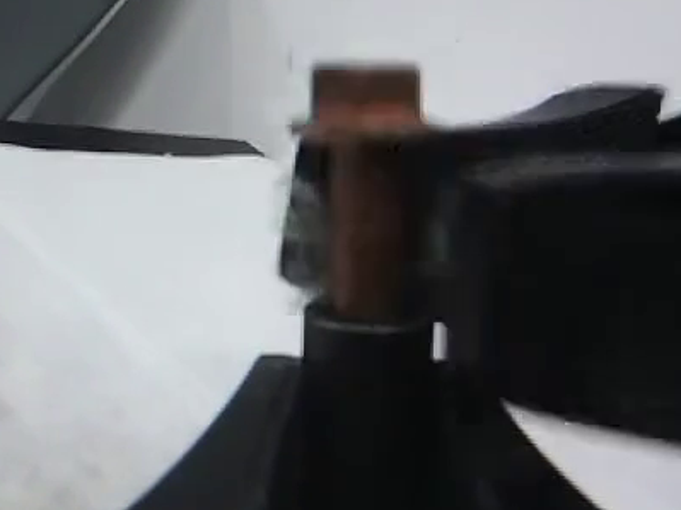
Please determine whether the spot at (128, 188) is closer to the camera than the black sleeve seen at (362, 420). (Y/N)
N

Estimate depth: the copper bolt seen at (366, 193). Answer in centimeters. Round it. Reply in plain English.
I'd estimate 10 cm.

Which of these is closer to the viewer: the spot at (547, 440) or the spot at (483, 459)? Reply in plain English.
That would be the spot at (483, 459).

